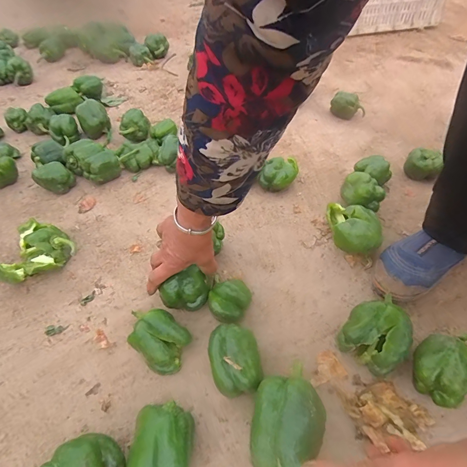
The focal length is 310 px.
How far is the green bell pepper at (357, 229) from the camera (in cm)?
54.9
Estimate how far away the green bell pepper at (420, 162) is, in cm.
66.3
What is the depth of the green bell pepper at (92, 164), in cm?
70.0
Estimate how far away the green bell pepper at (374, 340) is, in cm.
42.4
